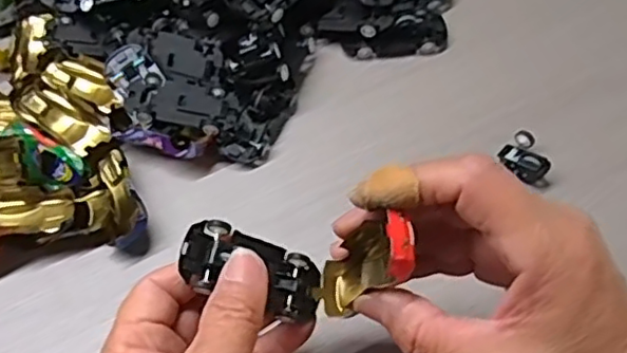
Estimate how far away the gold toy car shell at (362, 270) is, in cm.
26.8
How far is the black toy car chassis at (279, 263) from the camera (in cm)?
28.5
